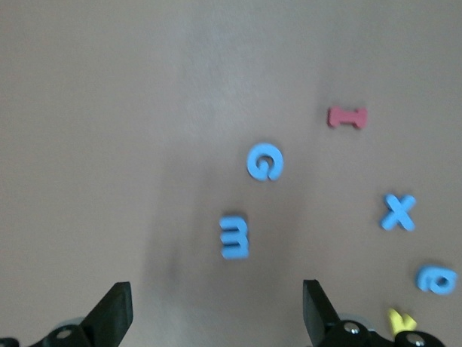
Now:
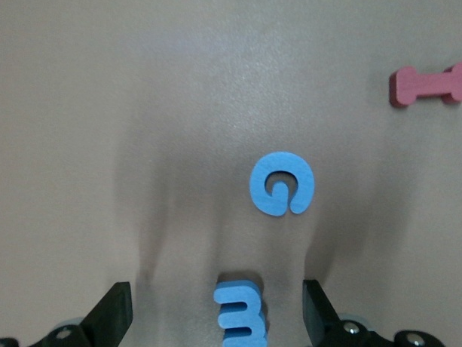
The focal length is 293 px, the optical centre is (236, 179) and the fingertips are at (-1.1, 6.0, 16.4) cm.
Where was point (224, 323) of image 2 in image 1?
[225, 240]
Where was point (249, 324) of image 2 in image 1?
[240, 241]
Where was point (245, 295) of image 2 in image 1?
[238, 224]
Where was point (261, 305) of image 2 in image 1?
[248, 231]
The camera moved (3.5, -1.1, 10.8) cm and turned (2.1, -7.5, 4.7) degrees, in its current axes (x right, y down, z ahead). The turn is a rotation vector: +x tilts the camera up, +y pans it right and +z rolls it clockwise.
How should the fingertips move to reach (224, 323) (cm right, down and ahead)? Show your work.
Match in image 1: (225, 240)
Lens distortion: small
Corrected for the turn = (225, 240) rotated by (-2.1, 7.5, -4.7) degrees = (269, 251)
Disparity in y = 251 - 323 = -72 px
Pixels from centre = 251 - 179 = 72 px
Depth = (focal length * move down - pixels from centre * move ahead) / disparity = (293 * (-1.1) - 72 * 10.8) / (-72) = (-322.3 - 777.6) / (-72) = -1099.9 / (-72) = 15.3 cm
Right of the camera = (x - centre x) * depth / focal length = (224 - 236) * 15.3 / 293 = -0.6 cm
Down from the camera = (y - centre y) * depth / focal length = (323 - 179) * 15.3 / 293 = 7.5 cm
Offset = (right, down, depth) - fingertips = (-0.6, 7.5, 15.3) - (-1.1, 6.0, 16.4) = (0.5, 1.5, -1.1) cm
If I closed now, would that point be between the fingertips? maybe
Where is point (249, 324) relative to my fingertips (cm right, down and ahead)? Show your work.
Match in image 1: (240, 241)
Lens distortion: small
Corrected for the turn = (240, 241) rotated by (-2.1, 7.5, -4.7) degrees = (284, 251)
Disparity in y = 251 - 324 = -73 px
Pixels from centre = 251 - 179 = 72 px
Depth = (focal length * move down - pixels from centre * move ahead) / disparity = (293 * (-1.1) - 72 * 10.8) / (-73) = (-322.3 - 777.6) / (-73) = -1099.9 / (-73) = 15.1 cm
Right of the camera = (x - centre x) * depth / focal length = (249 - 236) * 15.1 / 293 = 0.7 cm
Down from the camera = (y - centre y) * depth / focal length = (324 - 179) * 15.1 / 293 = 7.5 cm
Offset = (right, down, depth) - fingertips = (0.7, 7.5, 15.1) - (-1.1, 6.0, 16.4) = (1.8, 1.5, -1.3) cm
If I closed now, would that point be between the fingertips? maybe
